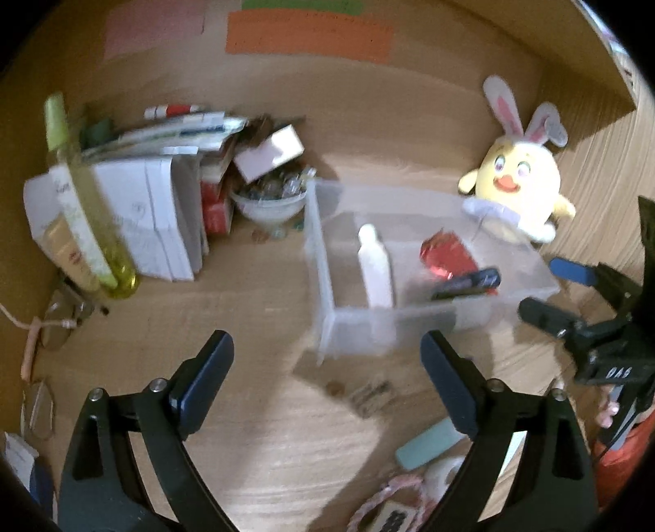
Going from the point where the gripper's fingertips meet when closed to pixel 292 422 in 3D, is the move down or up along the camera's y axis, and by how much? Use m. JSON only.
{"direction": "down", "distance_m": 0.082}

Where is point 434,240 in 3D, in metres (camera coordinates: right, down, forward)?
(0.126, -0.029, 0.276)

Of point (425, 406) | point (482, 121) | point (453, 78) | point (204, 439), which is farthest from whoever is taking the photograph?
point (482, 121)

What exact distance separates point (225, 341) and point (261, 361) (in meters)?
0.103

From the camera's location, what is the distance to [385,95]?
281 mm

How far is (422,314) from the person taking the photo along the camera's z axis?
153mm

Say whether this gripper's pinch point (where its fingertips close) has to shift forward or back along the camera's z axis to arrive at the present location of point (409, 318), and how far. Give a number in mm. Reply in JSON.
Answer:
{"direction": "forward", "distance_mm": 25}

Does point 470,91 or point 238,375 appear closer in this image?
point 238,375

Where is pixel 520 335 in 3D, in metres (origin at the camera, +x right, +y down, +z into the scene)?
(0.232, 0.085, 0.226)

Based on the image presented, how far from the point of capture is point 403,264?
0.288 metres

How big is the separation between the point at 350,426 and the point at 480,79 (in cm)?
48.3

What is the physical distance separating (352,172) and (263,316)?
0.830ft

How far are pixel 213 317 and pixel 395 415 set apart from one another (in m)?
0.179

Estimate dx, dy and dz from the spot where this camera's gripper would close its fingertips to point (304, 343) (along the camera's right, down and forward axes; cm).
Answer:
(-1.9, 3.3, 7.6)

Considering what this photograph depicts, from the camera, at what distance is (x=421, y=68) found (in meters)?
0.252

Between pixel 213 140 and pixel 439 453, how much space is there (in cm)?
30.5

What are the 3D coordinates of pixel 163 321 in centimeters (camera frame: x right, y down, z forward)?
(-15.6, 5.4, 19.9)

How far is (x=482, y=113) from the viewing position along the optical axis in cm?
30.5

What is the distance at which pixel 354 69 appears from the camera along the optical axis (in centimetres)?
25.0

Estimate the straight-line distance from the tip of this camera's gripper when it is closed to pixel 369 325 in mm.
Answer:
35

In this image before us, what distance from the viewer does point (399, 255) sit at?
0.297 meters

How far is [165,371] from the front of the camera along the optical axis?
6.55 inches

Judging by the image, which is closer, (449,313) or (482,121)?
(449,313)

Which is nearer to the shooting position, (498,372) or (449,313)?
(449,313)

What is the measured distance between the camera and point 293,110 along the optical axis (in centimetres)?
28.0

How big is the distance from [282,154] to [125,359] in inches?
10.32

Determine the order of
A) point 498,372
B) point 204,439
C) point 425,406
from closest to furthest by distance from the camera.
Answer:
point 204,439, point 425,406, point 498,372
